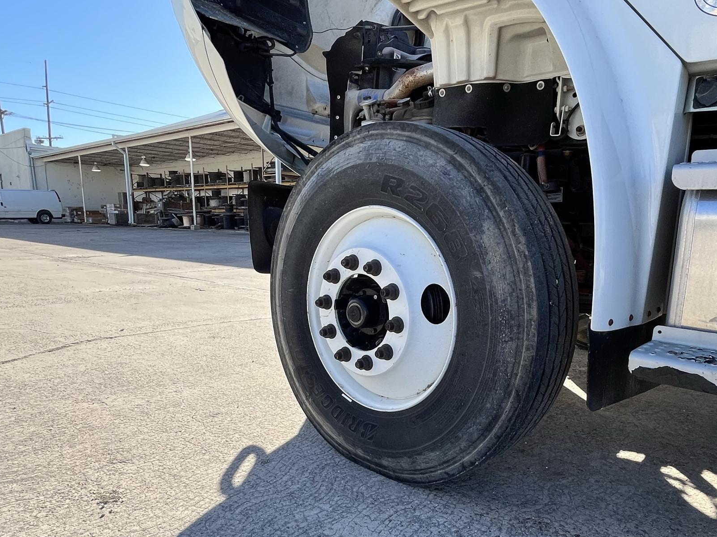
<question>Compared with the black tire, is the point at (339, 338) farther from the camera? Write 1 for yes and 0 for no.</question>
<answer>1</answer>
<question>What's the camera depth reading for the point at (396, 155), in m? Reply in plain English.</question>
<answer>2.09 meters, roughly.</answer>
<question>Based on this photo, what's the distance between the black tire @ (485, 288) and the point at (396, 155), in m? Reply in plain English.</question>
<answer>Estimated: 0.55 meters.</answer>
